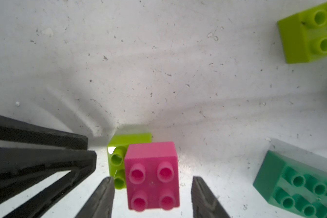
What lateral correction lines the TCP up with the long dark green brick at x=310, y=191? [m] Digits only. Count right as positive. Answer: 0.106
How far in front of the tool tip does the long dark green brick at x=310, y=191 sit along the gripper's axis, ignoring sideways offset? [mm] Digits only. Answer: 10
